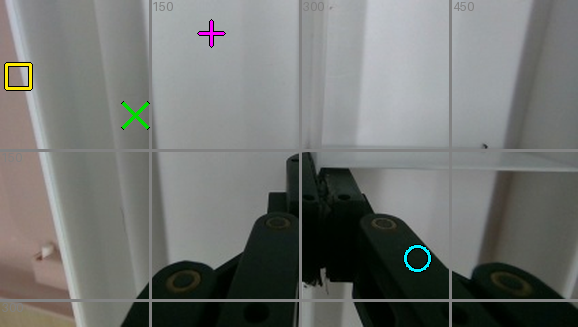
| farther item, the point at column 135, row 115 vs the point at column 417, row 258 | The point at column 135, row 115. |
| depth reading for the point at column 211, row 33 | 0.151 metres. |
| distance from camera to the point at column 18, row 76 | 0.169 metres. |
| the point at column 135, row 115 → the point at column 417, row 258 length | 0.162 metres. |
